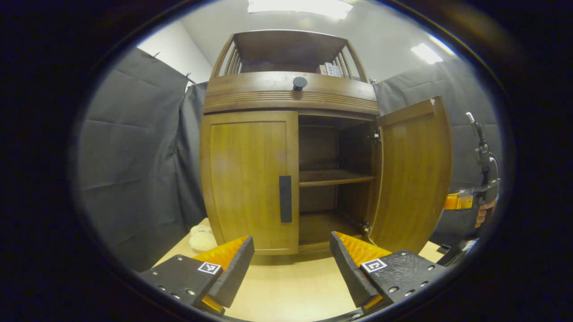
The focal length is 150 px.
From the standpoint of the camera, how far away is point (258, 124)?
0.382 meters

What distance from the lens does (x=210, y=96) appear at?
357 millimetres

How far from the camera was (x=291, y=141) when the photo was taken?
395 millimetres

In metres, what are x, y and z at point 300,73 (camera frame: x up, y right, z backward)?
(0.339, 0.046, -0.381)

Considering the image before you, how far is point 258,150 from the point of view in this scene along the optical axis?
1.276 feet

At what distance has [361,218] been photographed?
20.59 inches

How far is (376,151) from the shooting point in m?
0.423

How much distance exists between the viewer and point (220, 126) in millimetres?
367

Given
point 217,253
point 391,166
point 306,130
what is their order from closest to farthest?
1. point 217,253
2. point 391,166
3. point 306,130

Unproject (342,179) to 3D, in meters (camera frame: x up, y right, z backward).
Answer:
(-0.058, 0.183, -0.435)

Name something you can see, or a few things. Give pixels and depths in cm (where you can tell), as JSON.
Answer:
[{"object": "pale table", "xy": [286, 286]}, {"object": "shoe cabinet", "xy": [288, 96], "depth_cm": 38.4}]

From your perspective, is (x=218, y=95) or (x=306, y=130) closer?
(x=218, y=95)

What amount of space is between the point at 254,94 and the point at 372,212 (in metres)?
0.619

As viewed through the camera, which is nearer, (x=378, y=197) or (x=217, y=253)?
(x=217, y=253)

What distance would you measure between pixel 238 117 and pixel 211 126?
87mm

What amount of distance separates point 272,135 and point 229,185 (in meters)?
0.205

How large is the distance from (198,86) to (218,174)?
2.721ft

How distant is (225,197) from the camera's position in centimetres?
39.2
